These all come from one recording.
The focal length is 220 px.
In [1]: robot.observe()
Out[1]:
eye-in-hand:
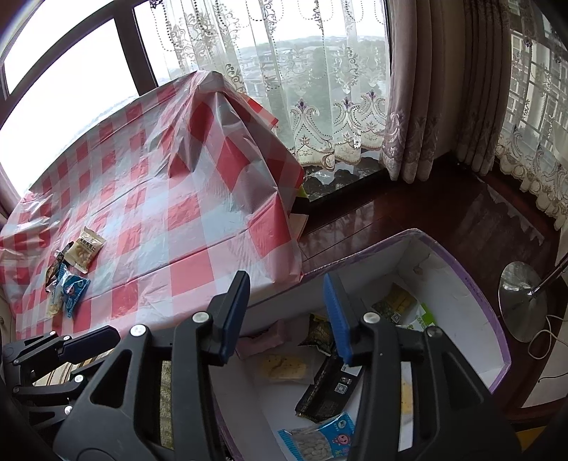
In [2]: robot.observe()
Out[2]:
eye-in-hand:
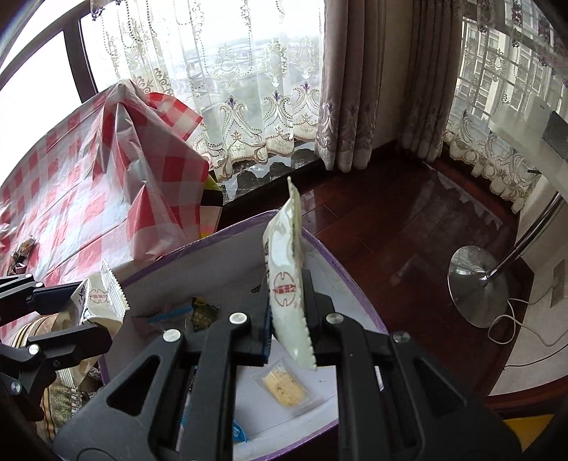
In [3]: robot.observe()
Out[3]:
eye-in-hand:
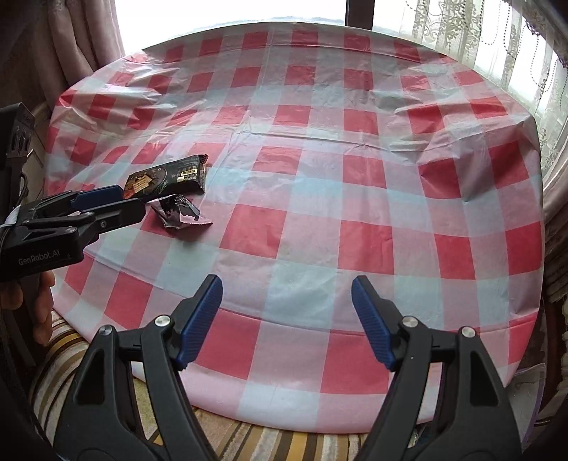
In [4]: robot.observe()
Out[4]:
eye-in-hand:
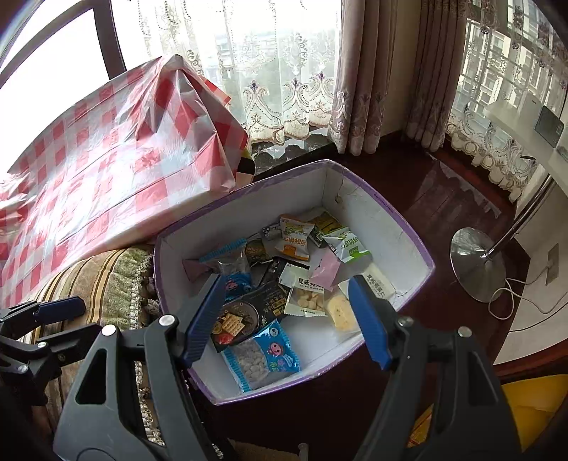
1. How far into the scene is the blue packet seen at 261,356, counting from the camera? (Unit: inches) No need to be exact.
10
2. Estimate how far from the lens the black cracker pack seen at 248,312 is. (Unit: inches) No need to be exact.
11
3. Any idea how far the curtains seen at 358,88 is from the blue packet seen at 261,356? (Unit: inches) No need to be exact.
42
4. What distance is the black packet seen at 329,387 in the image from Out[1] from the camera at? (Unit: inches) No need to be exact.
9
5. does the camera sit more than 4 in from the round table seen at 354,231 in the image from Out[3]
yes
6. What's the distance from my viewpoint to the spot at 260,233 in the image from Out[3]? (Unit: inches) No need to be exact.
8
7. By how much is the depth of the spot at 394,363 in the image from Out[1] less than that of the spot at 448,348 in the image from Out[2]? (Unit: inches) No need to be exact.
22
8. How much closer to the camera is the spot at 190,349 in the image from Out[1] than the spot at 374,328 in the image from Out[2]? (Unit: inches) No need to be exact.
5
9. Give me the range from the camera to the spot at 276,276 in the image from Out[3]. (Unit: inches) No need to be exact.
7
